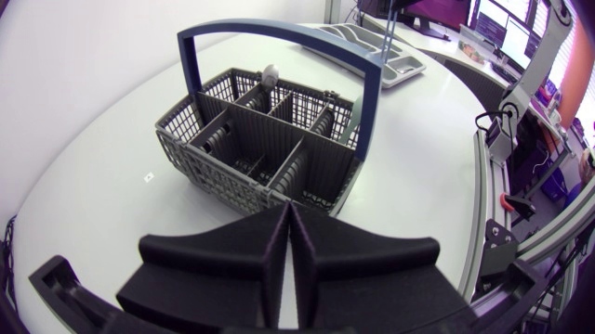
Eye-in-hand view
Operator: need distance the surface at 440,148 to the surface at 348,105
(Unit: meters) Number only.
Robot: 0.263
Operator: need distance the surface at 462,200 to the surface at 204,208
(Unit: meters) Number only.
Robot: 0.424
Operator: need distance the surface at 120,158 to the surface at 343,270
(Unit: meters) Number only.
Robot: 0.457
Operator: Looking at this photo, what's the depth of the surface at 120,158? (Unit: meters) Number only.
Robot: 0.328
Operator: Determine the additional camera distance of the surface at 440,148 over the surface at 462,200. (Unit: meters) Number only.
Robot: 0.078
